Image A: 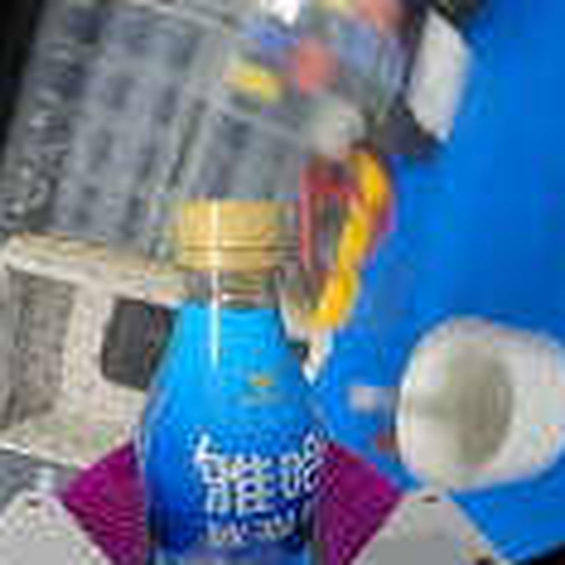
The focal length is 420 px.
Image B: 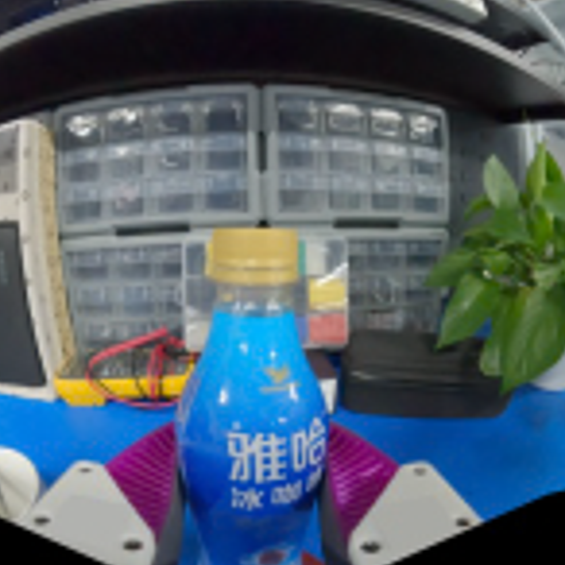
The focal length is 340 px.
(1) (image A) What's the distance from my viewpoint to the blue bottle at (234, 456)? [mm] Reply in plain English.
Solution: 92 millimeters.
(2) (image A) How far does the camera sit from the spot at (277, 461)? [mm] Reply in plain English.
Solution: The depth is 95 millimeters.
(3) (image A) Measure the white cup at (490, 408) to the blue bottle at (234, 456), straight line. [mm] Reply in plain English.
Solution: Best guess: 185 millimeters.
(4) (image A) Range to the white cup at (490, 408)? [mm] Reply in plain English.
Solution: About 217 millimeters.
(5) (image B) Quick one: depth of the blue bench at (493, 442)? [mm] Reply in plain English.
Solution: It's 279 millimeters away.
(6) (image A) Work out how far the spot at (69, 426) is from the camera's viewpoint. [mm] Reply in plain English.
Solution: It's about 462 millimeters away.
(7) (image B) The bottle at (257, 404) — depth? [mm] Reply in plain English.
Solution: About 92 millimeters from the camera.
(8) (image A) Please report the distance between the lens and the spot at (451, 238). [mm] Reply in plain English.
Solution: It's about 333 millimeters away.
